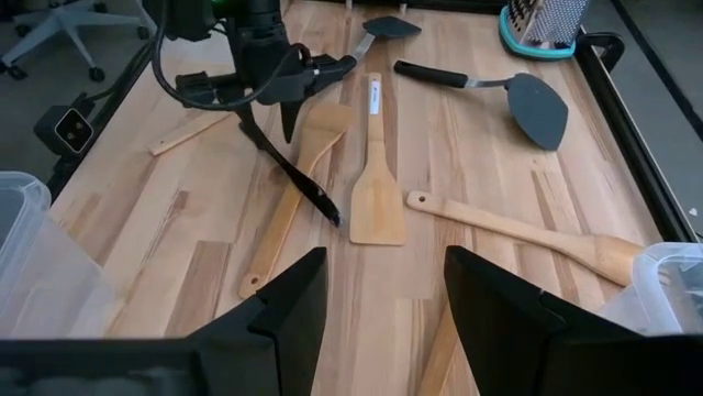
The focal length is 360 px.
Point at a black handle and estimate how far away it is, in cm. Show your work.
Position in the image: (450, 78)
Edge pixels: (395, 67), (465, 82)
Size in the image = √((465 - 395)² + (82 - 67)²) = 72 px
Physical size ≈ 11.6 cm
Depth = focal length · physical size / size in the image = 360 · 11.6 / 72 = 58.0 cm
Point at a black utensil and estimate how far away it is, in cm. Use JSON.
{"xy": [535, 103], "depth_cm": 51.9}
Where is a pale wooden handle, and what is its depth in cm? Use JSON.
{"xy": [445, 341], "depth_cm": 34.0}
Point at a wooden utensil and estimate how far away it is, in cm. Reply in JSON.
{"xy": [377, 221], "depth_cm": 41.8}
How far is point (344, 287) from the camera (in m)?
0.373
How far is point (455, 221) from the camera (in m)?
0.426
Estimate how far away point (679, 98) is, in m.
2.083
